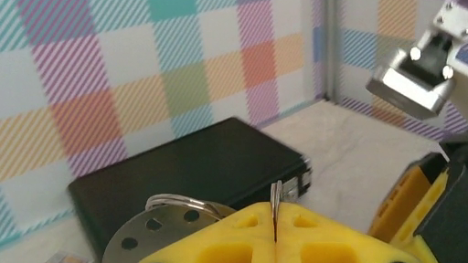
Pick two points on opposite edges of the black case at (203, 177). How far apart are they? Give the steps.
True size ≈ 30.2 cm
Opposite edges: (79, 217), (291, 149)
Size in pixels = √((291 - 79)² + (217 - 149)²) = 223 px
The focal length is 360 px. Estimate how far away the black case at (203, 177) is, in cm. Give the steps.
Distance = focal length × true size / size in pixels = 360 × 30.2 / 223 = 48.8 cm
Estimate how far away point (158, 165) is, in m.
0.536
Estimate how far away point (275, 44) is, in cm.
78.8
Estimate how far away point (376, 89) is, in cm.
20.7
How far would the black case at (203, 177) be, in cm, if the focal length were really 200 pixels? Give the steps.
Distance = focal length × true size / size in pixels = 200 × 30.2 / 223 = 27.1 cm
